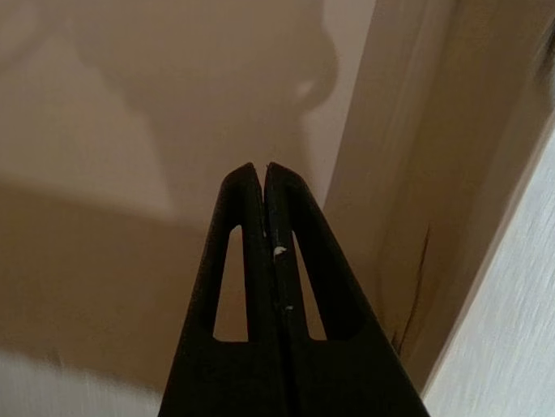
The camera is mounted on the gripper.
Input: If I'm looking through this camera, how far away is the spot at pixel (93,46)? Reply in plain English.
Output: About 237 millimeters.
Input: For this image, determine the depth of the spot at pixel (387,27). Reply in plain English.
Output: Looks like 234 millimeters.
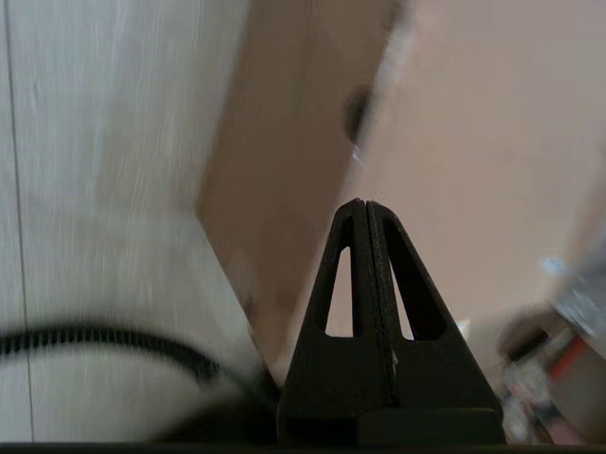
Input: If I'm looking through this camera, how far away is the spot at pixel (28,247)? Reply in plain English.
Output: About 303 millimeters.
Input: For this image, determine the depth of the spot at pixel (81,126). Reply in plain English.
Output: Looks like 272 millimeters.
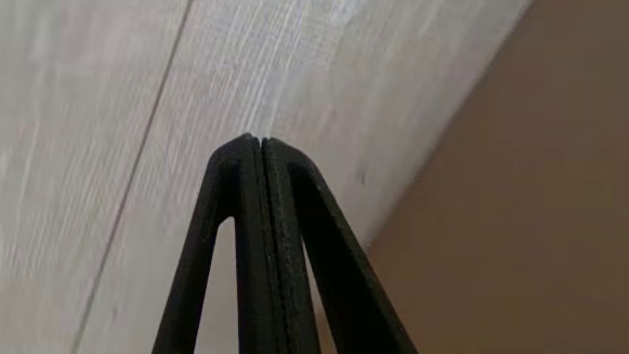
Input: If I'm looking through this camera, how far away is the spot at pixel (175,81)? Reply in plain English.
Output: About 239 millimeters.
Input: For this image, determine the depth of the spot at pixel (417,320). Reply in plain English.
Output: Looks like 242 millimeters.
